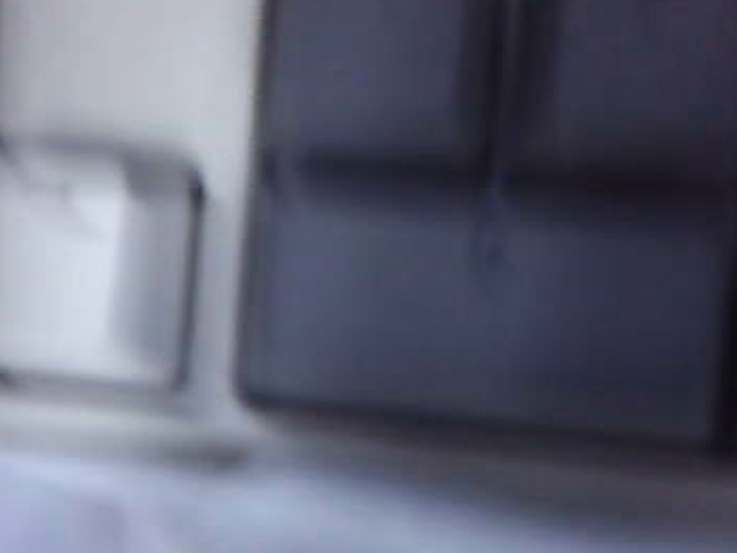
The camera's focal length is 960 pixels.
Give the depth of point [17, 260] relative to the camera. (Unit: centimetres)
around 8 centimetres
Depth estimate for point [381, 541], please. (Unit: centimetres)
around 10 centimetres
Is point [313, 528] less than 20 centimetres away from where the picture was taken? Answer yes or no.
yes
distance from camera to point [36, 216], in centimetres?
around 8 centimetres
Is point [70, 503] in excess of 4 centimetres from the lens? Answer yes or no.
yes
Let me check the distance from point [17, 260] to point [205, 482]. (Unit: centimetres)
around 3 centimetres
